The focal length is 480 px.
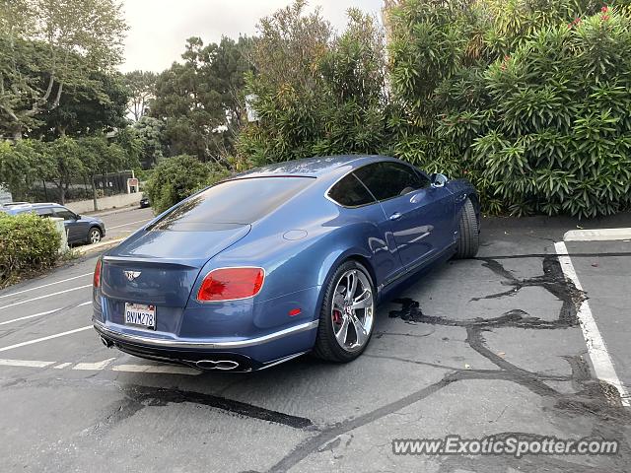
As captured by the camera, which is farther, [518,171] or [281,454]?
[518,171]

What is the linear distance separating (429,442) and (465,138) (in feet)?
19.0

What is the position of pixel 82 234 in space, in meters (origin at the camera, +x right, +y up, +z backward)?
(-7.82, 0.08, -16.25)

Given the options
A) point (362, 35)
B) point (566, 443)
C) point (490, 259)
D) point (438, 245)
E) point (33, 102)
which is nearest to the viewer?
point (566, 443)

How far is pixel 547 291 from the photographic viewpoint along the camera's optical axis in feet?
15.2

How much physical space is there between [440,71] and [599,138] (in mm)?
2480

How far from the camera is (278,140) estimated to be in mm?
8773

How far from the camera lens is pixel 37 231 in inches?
370

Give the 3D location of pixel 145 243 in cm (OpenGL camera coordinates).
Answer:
(-121, -5, -344)

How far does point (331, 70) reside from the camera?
8539 millimetres

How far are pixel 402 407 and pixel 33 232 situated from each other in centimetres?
880

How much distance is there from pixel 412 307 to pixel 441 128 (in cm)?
398

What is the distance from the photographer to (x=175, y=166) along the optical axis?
38.9 feet

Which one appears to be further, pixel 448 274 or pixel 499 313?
pixel 448 274

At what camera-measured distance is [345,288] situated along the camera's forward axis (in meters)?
3.52

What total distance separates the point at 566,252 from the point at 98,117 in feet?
126

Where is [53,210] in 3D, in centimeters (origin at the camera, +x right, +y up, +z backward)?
(-847, 84, -1567)

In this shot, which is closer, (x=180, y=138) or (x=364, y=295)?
(x=364, y=295)

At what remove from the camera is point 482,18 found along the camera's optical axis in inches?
307

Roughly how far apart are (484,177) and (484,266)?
2368 millimetres

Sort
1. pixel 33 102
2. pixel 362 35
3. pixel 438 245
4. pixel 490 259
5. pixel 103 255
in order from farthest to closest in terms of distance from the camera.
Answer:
pixel 33 102 → pixel 362 35 → pixel 490 259 → pixel 438 245 → pixel 103 255

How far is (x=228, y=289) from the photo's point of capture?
2.91 metres

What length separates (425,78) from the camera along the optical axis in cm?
766
